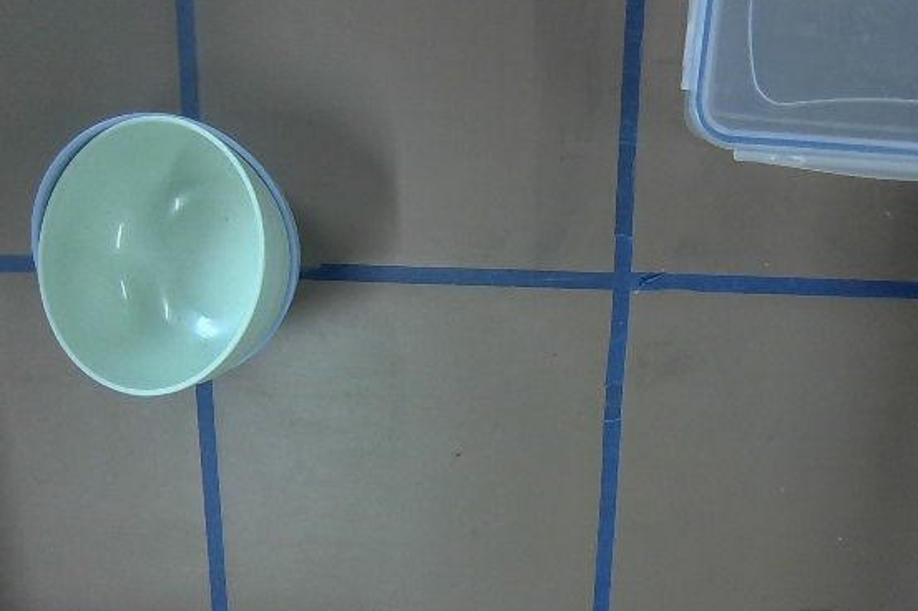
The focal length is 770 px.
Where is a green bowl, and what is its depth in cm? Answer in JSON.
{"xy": [158, 249], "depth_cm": 43.2}
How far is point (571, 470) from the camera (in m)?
0.467
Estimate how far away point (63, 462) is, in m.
0.472
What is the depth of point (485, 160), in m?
0.428
